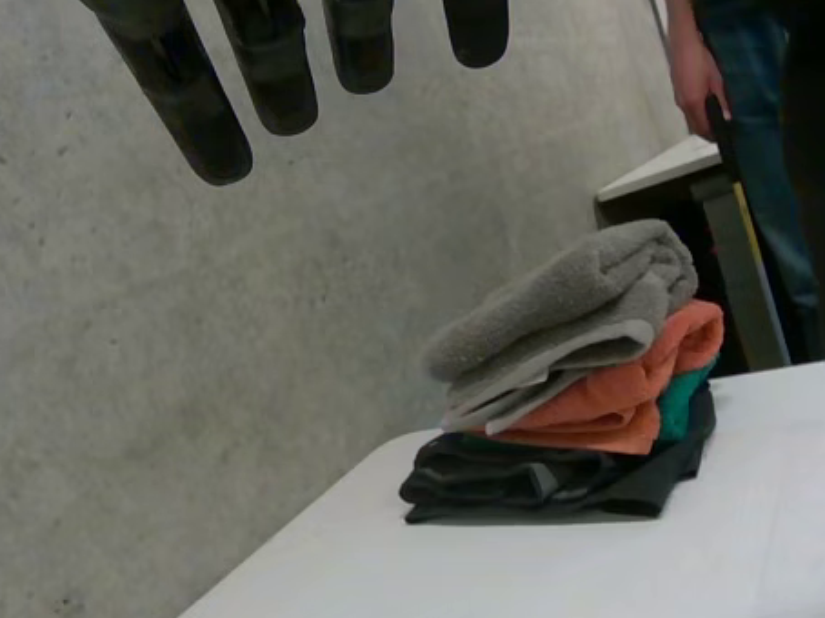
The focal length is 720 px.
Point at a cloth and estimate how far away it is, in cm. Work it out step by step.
Position in the image: (457, 482)
Opposite edges: (405, 501), (703, 448)
Size in pixels = sqrt((703 - 405)**2 + (501 - 448)**2) = 303 px
Actual size ~ 27.4 cm
Depth = focal length * actual size / size in pixels = 720 * 27.4 / 303 = 65.1 cm
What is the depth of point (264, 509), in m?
0.79
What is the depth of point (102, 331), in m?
0.67
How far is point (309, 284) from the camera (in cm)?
90.9
